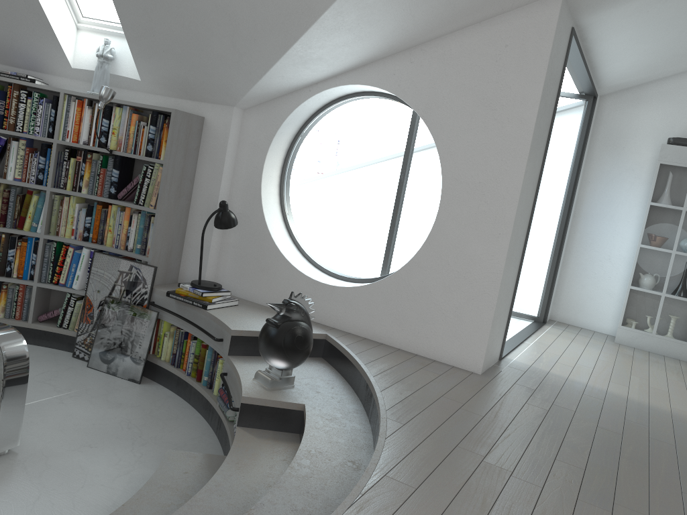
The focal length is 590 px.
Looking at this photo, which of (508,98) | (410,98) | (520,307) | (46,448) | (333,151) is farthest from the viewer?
(333,151)

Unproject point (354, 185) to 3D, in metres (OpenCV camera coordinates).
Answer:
(0.46, -2.26, 24.77)

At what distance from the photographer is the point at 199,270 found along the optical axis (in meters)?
4.31

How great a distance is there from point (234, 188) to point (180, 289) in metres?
0.94

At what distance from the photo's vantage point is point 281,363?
11.0ft

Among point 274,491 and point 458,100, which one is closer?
point 274,491

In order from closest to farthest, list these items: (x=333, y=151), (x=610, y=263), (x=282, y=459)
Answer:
(x=282, y=459) < (x=610, y=263) < (x=333, y=151)

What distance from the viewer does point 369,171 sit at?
24.7 meters

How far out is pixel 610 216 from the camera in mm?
6277

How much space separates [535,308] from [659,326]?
16.7 ft

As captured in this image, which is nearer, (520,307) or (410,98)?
(410,98)

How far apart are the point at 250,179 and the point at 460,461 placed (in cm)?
289

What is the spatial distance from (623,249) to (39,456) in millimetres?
5578

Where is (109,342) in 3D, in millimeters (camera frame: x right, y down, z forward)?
(-1788, 783, 4536)

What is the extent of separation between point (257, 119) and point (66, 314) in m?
2.20

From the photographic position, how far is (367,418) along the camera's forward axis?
127 inches

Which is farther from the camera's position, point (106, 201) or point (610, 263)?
point (610, 263)

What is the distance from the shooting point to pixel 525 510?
2.20 meters

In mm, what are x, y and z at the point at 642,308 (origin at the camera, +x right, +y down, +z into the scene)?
(12855, 2975, 25578)

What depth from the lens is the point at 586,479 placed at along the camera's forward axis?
8.43 feet

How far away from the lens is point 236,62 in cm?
411

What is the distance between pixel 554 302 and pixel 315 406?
410 centimetres

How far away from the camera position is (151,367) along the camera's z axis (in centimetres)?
455
